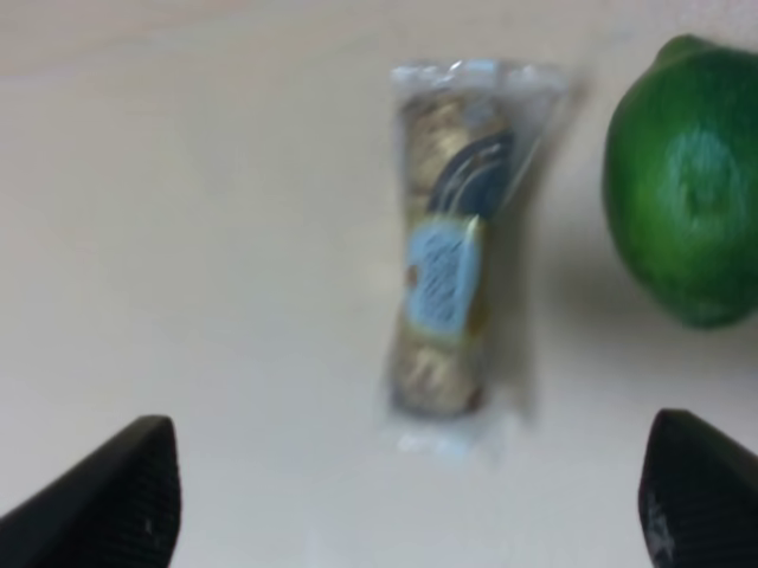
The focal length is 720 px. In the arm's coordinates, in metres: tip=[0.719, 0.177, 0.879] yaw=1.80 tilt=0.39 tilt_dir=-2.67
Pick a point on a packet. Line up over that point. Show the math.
Packet: at (451, 255)
Going straight down, the gripper lands at: (426, 378)
Error right in the image ≈ 0.008 m
Error up in the image ≈ 0.037 m
Image right, in the arm's axes = (cos(yaw), sin(yaw)) = (cos(1.80), sin(1.80)) = (-0.227, 0.974)
Image up, in the arm's axes = (-sin(yaw), cos(yaw)) = (-0.974, -0.227)
Move = error right * image right + error up * image up = 0.008 * (-0.227, 0.974) + 0.037 * (-0.974, -0.227) = (-0.038, -0.001) m
New position = tip + move = (0.719, 0.177) + (-0.038, -0.001) = (0.681, 0.176) m
Distance to move = sqrt((-0.038)^2 + (-0.001)^2) = 0.038 m
Lined up already (within 0.02 m)? 0.038 >= 0.02, so no
